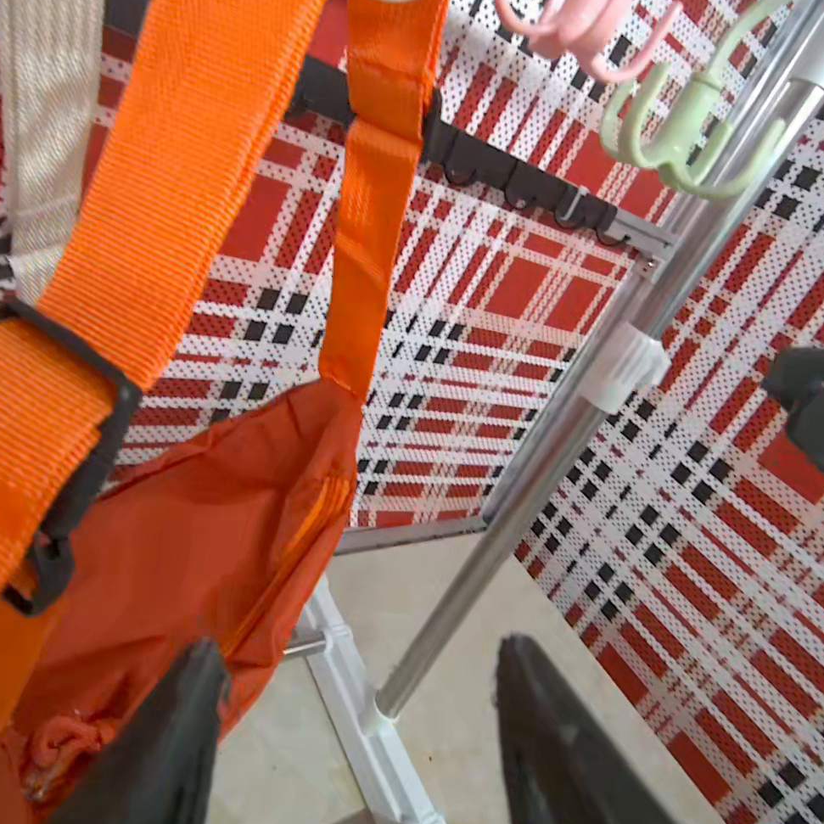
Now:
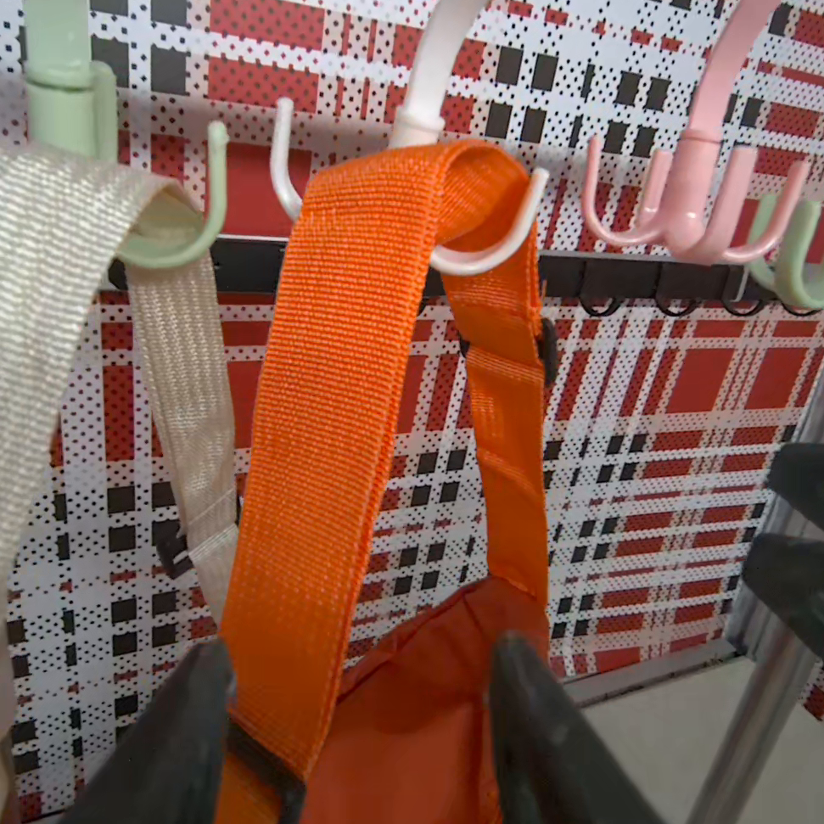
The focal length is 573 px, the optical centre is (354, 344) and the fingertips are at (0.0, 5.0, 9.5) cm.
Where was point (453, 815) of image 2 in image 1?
[241, 573]
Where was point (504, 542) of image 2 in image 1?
[340, 338]
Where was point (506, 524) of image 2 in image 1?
[347, 316]
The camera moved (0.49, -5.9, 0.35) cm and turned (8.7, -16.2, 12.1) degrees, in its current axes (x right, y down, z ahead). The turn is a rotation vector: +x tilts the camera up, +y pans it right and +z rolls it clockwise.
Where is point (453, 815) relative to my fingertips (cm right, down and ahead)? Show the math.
In image 1: (241, 573)
Lens distortion: small, but non-square pixels can throw off triangulation
Depth ≈ 28.9 cm
Right of the camera ≈ 5.0 cm
Down from the camera ≈ 22.3 cm
Offset = (right, down, depth) − fingertips = (5.0, 22.3, 28.9) − (0.0, 5.0, 9.5) = (5.0, 17.3, 19.4) cm
Between the fingers? no
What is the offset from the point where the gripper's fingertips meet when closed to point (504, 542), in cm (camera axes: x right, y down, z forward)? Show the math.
In image 1: (340, 338)
Lens distortion: small, but non-square pixels can throw off triangulation
Depth ≈ 28.8 cm
Right of the camera ≈ 7.5 cm
Down from the camera ≈ 9.3 cm
Offset = (right, down, depth) − fingertips = (7.5, 9.3, 28.8) − (0.0, 5.0, 9.5) = (7.5, 4.3, 19.3) cm
Between the fingers? no
